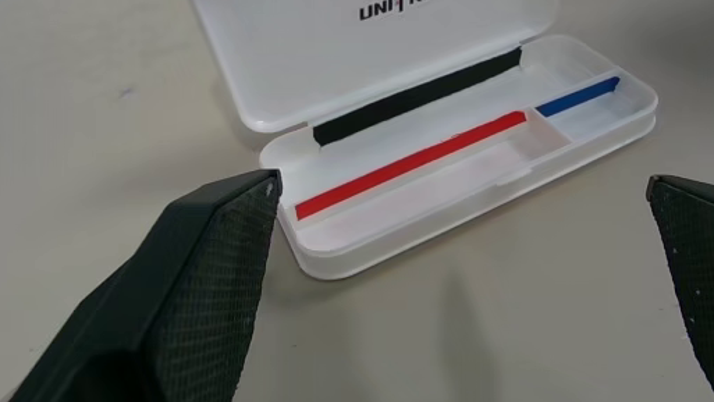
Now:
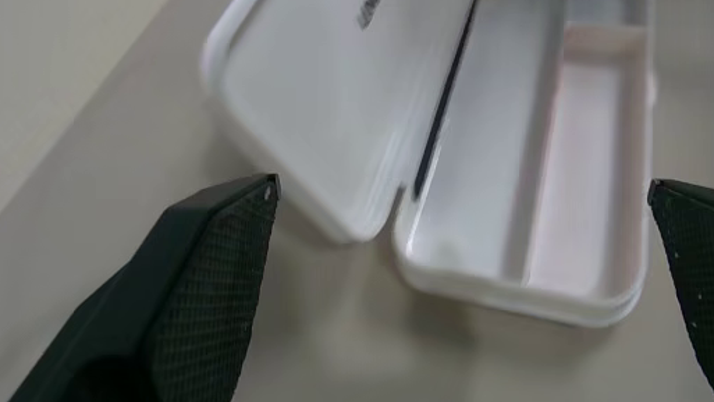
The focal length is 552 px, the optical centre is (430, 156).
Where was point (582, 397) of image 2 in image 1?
out of view
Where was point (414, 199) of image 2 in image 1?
moved
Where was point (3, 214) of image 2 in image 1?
hidden
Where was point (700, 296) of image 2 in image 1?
on the gripper
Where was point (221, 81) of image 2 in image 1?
moved
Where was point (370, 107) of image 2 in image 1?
moved
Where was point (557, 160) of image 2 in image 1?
out of view
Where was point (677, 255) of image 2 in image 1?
on the gripper
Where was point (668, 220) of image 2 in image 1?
on the gripper
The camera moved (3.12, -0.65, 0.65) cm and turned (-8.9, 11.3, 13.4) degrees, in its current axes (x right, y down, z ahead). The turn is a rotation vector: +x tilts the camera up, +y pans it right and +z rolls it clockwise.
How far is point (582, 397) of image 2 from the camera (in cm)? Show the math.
Match in image 1: out of view, so can't triangulate
Depth ≈ 17.3 cm
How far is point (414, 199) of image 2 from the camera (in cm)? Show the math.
Match in image 1: it moved, so can't triangulate
Depth ≈ 21.8 cm
